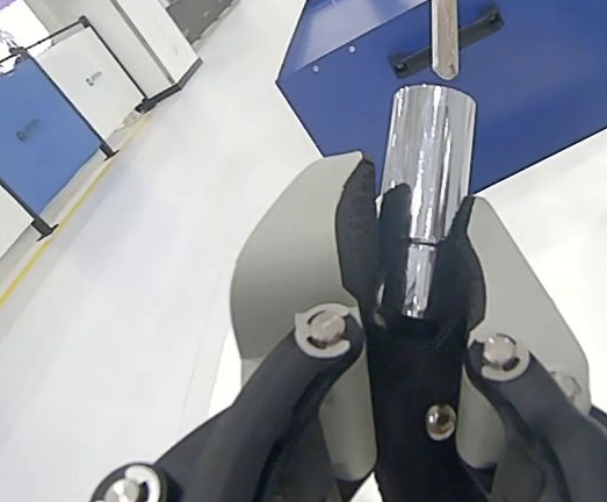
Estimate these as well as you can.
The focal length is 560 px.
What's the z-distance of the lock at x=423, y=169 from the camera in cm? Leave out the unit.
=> 12
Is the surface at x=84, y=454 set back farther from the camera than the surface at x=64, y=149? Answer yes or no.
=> no
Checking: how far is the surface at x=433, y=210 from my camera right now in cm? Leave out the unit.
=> 12
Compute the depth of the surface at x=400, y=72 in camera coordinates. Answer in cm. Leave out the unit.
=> 64
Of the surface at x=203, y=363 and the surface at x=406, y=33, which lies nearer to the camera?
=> surface at x=406, y=33
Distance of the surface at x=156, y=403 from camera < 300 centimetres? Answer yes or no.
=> yes
